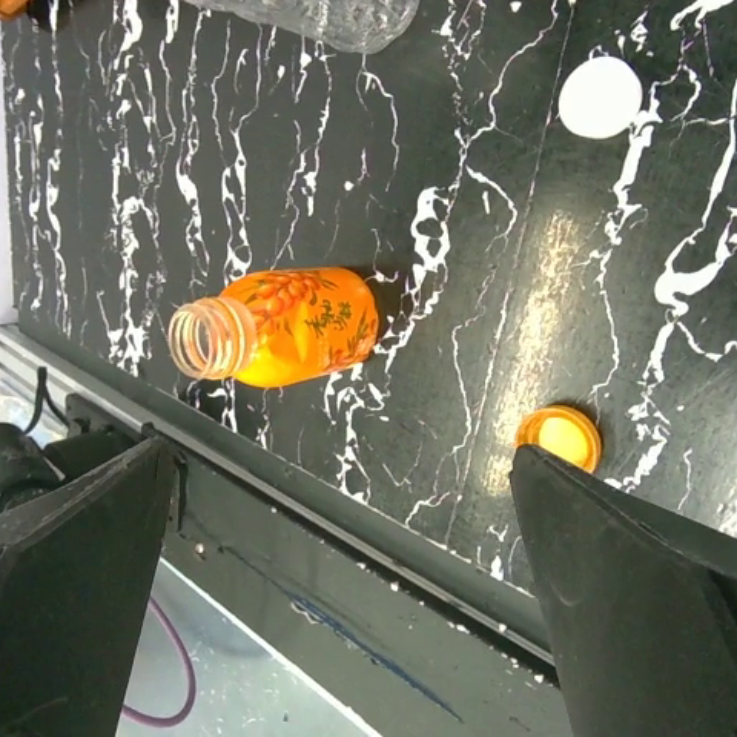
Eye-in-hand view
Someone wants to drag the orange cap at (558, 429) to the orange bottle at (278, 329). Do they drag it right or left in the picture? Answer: Left
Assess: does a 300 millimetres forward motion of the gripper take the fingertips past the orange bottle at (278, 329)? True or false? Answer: True
